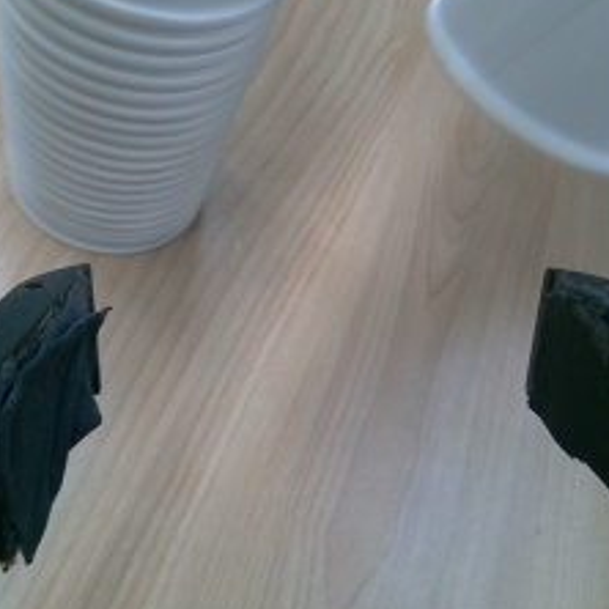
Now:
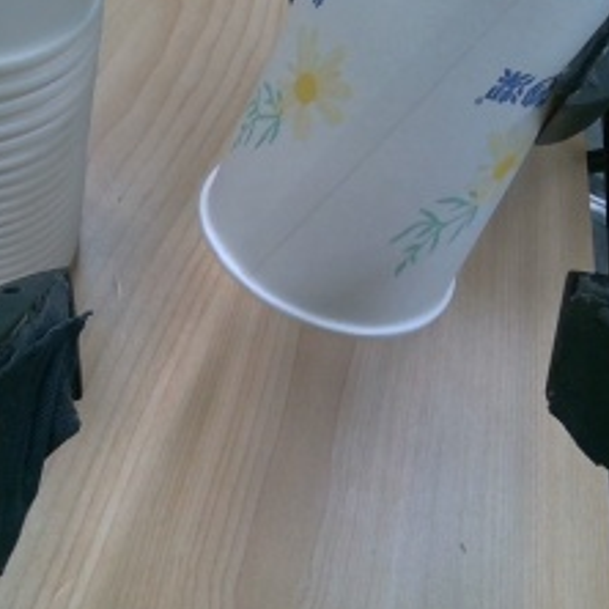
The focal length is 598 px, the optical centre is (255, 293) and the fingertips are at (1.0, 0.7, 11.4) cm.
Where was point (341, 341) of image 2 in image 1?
[438, 320]
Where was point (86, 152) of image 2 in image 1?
[233, 114]
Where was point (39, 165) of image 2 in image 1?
[202, 120]
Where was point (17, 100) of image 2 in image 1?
[198, 56]
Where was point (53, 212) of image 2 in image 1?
[202, 165]
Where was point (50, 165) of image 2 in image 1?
[210, 122]
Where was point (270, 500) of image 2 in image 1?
[363, 459]
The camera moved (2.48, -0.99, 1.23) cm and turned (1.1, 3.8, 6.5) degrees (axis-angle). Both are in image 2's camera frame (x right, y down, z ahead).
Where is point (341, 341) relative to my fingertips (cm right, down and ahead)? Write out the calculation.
Match in image 1: (438, 320)
Lens distortion: small
Corrected for the turn = (438, 320) rotated by (-1.1, -3.8, -6.5) degrees = (398, 313)
Disparity in x = 398 - 341 = 57 px
Pixels from centre = 398 - 255 = 143 px
Depth = (focal length * move right - pixels from centre * move ahead) / disparity = (598 * 2.48 - 143 * 1.23) / 57 = (1483.04 - 175.89) / 57 = 1307.15 / 57 = 22.9 cm
Right of the camera = (x - centre x) * depth / focal length = (341 - 255) * 22.9 / 598 = 3.3 cm
Down from the camera = (y - centre y) * depth / focal length = (341 - 293) * 22.9 / 598 = 1.8 cm
Offset = (right, down, depth) - fingertips = (3.3, 1.8, 22.9) - (1.0, 0.7, 11.4) = (2.3, 1.1, 11.5) cm
If I closed now, would that point be between the fingertips? no
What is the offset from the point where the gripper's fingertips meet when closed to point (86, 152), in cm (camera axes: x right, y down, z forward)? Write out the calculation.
Match in image 1: (233, 114)
Lens distortion: small
Corrected for the turn = (233, 114) rotated by (-1.1, -3.8, -6.5) degrees = (174, 131)
Disparity in x = 174 - 86 = 88 px
Pixels from centre = 174 - 255 = -81 px
Depth = (focal length * move right - pixels from centre * move ahead) / disparity = (598 * 2.48 - (-81) * 1.23) / 88 = (1483.04 - (-99.63)) / 88 = 1582.67 / 88 = 18.0 cm
Right of the camera = (x - centre x) * depth / focal length = (86 - 255) * 18.0 / 598 = -5.1 cm
Down from the camera = (y - centre y) * depth / focal length = (152 - 293) * 18.0 / 598 = -4.2 cm
Offset = (right, down, depth) - fingertips = (-5.1, -4.2, 18.0) - (1.0, 0.7, 11.4) = (-6.1, -4.9, 6.6) cm
If I closed now, would that point be between the fingertips? no
